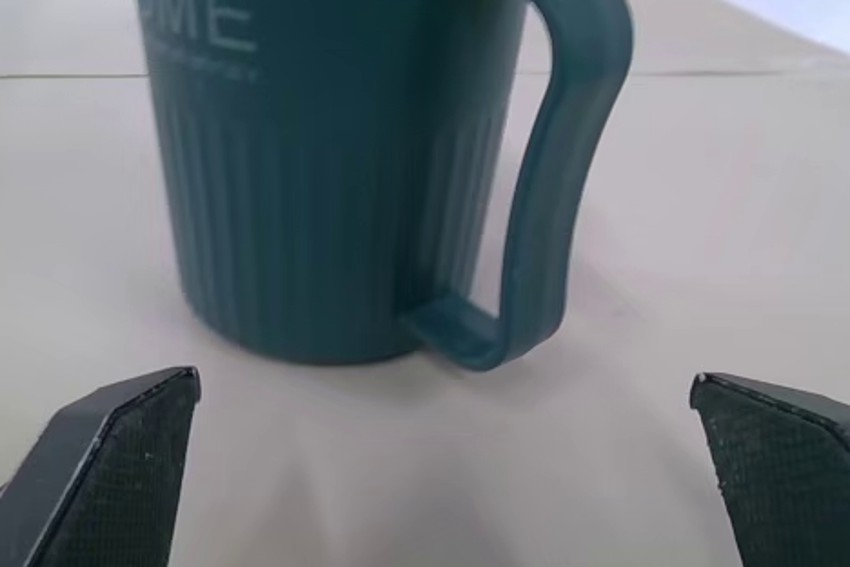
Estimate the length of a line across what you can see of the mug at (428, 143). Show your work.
Actual size: about 8.5 cm
Opposite edges: (160, 143), (596, 143)
Apparent size = 596 - 160 = 436 px
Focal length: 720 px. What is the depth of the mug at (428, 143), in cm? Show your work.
Distance = focal length * actual size / apparent size = 720 * 8.5 / 436 = 14.0 cm
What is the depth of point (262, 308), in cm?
15.7
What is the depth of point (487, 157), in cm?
15.0
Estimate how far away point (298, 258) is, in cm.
14.8
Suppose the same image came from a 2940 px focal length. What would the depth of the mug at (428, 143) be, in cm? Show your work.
Distance = focal length * actual size / apparent size = 2940 * 8.5 / 436 = 57.3 cm
